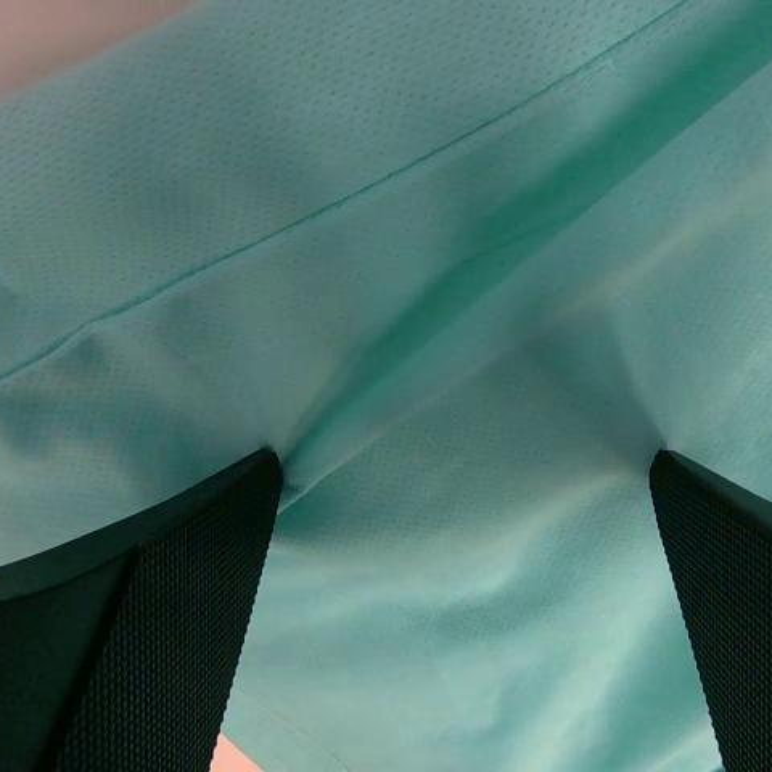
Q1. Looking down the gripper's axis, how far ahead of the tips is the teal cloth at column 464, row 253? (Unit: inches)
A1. ~0.6 inches.

